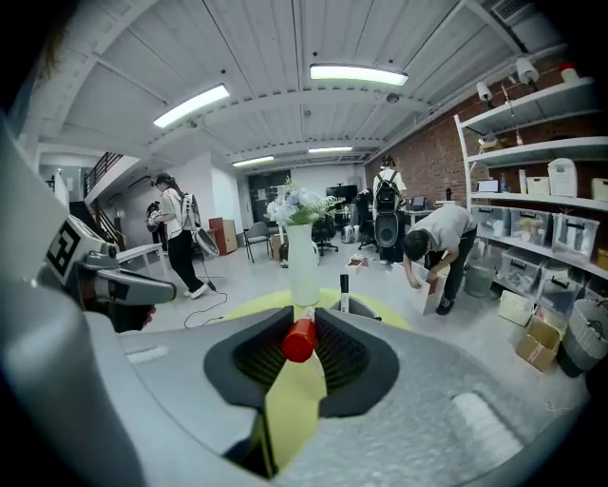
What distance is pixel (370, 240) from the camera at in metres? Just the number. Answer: 3.0
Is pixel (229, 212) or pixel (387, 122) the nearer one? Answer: pixel (387, 122)
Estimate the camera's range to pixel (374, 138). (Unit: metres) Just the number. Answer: 3.4
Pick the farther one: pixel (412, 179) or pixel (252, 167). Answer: pixel (252, 167)
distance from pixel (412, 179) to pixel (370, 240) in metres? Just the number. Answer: 1.7
